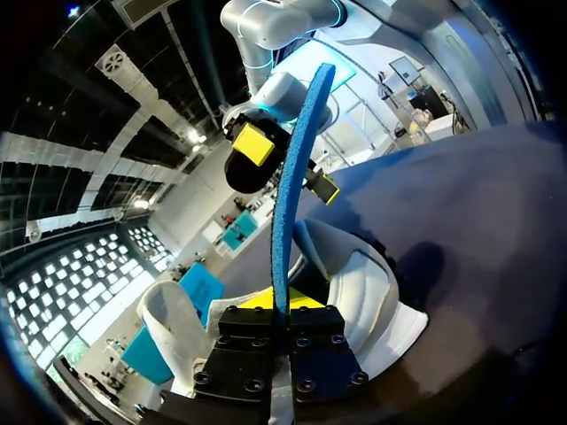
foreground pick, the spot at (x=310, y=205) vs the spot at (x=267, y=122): The spot at (x=267, y=122)
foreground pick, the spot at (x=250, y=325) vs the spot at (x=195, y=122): The spot at (x=250, y=325)
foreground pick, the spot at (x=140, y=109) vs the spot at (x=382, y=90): The spot at (x=382, y=90)
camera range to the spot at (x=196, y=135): 6.23 m
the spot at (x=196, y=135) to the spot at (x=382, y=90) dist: 6.53 m
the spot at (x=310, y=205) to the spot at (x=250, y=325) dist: 0.57 m
